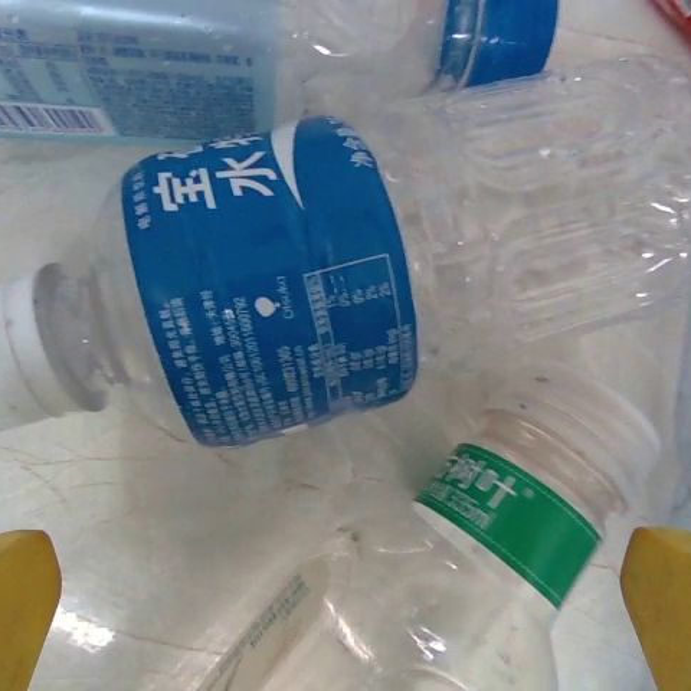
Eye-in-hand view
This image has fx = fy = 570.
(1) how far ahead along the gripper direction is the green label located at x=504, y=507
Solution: 2.7 cm
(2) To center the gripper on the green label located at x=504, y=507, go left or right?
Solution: Right
